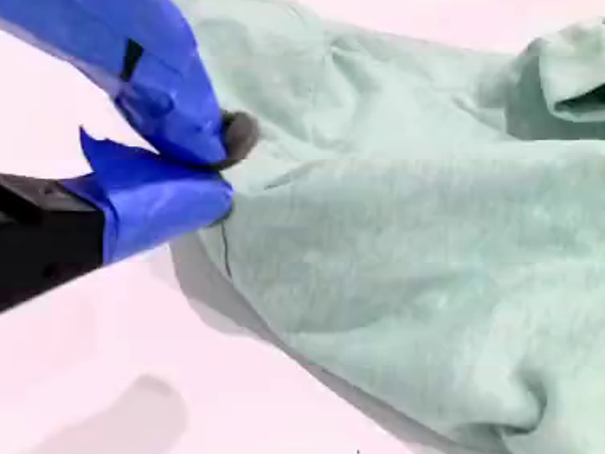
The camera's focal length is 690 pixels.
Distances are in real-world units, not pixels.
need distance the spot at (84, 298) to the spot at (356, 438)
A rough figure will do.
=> roughly 3 inches
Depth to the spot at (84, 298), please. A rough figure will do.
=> roughly 7 inches
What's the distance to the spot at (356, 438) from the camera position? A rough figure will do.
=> roughly 6 inches
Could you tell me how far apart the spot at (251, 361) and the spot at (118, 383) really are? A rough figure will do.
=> roughly 1 inch
